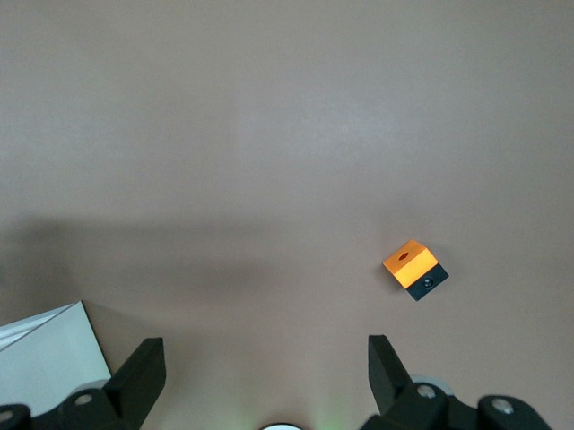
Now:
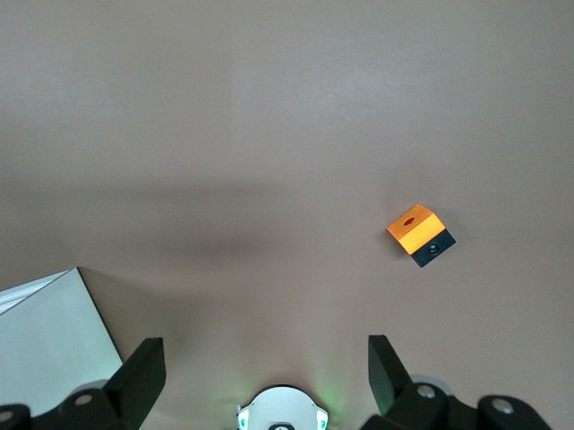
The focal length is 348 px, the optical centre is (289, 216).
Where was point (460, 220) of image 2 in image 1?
[452, 255]
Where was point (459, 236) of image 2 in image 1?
[452, 270]
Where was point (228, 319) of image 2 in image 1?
[228, 353]
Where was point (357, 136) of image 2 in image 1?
[352, 176]
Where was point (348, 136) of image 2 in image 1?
[344, 176]
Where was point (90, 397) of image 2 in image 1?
on the gripper
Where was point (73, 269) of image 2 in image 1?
[78, 302]
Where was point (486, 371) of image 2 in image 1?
hidden
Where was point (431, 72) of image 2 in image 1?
[419, 118]
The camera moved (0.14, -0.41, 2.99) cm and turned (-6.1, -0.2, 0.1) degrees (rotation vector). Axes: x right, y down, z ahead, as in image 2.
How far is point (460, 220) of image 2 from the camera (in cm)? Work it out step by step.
In image 1: (452, 255)
Lens distortion: small
Without the rotation = (452, 255) rotated by (6.1, 0.2, -0.1) degrees = (453, 218)
Disparity in x = 453 - 460 = -7 px, too small to triangulate
Depth by eye ≈ 62.1 cm
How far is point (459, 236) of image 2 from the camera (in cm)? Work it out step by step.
In image 1: (452, 270)
Lens distortion: small
Without the rotation = (452, 270) rotated by (6.1, 0.2, -0.1) degrees = (452, 232)
Disparity in x = 452 - 459 = -7 px, too small to triangulate
Depth by eye ≈ 62.8 cm
